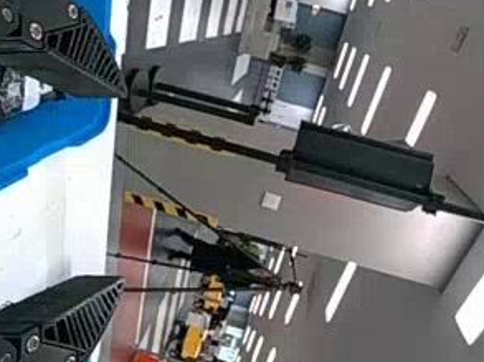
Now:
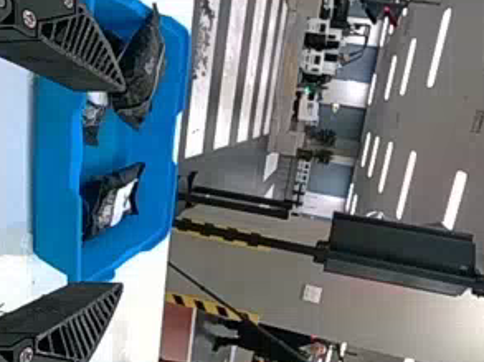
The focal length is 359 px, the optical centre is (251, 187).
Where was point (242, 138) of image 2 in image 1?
[211, 33]
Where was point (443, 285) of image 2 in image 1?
[397, 200]
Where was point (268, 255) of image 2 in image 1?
[231, 161]
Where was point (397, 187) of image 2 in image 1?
[366, 103]
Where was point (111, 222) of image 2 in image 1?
[22, 106]
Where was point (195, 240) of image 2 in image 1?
[157, 140]
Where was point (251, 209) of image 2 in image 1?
[217, 112]
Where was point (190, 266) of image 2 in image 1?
[150, 167]
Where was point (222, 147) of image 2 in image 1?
[188, 42]
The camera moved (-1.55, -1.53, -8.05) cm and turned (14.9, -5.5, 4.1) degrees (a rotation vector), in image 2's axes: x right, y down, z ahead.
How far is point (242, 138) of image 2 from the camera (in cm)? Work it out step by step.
Match in image 1: (211, 33)
Lens distortion: small
With the camera's turn undone = (211, 33) rotated by (-14.9, 5.5, -4.1) degrees = (241, 137)
Parallax in x = 241 - 242 = -1 px, too small to triangulate
Depth ≈ 465.9 cm
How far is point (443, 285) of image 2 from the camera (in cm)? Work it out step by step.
Match in image 1: (397, 200)
Lens distortion: small
With the camera's turn undone = (397, 200) rotated by (-14.9, 5.5, -4.1) degrees = (450, 286)
Parallax in x = 450 - 443 = 7 px, too small to triangulate
Depth ≈ 177.8 cm
